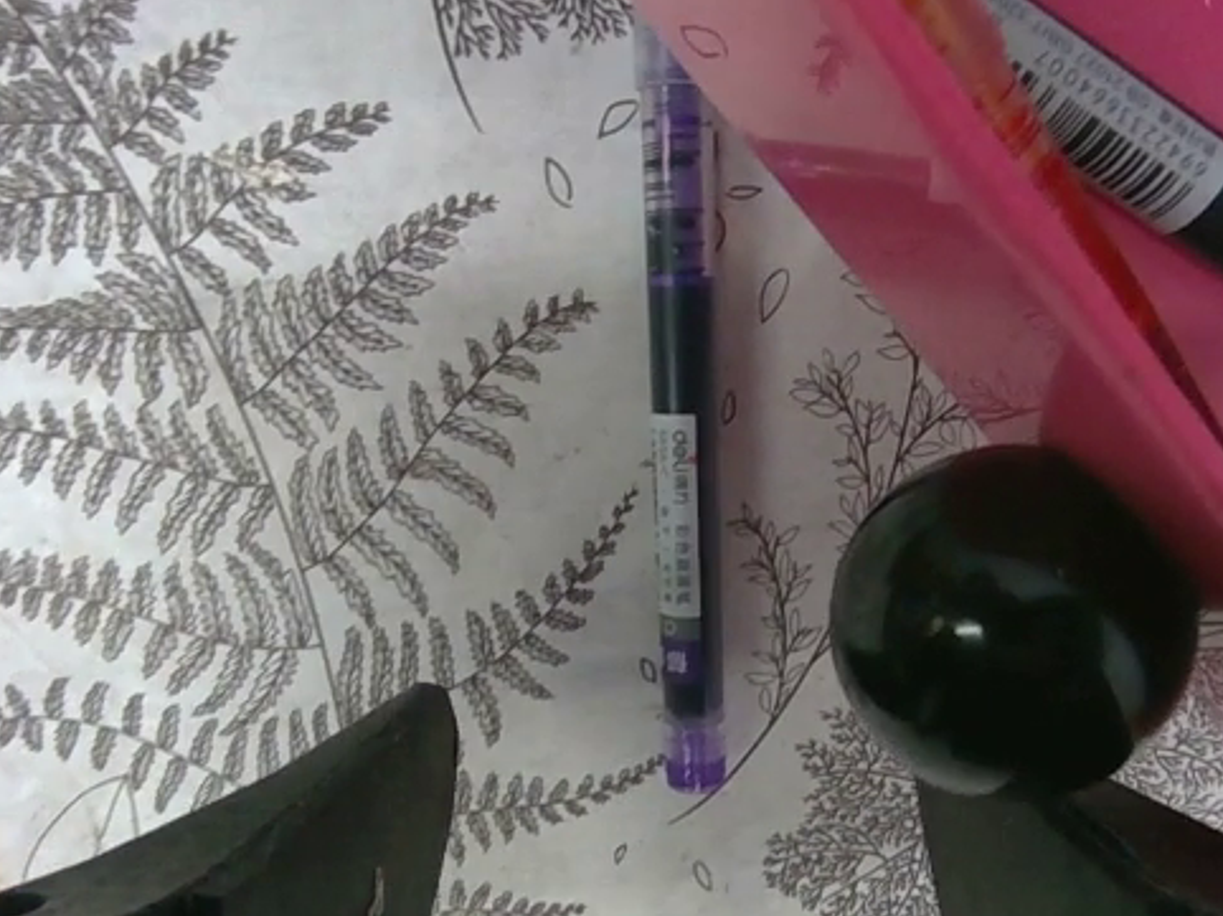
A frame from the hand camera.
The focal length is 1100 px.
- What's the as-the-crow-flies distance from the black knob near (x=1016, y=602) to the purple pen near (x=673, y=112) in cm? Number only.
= 9.8
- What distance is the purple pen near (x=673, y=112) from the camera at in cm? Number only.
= 15.2
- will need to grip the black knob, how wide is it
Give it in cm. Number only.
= 2.9
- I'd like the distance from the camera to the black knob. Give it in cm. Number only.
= 8.6
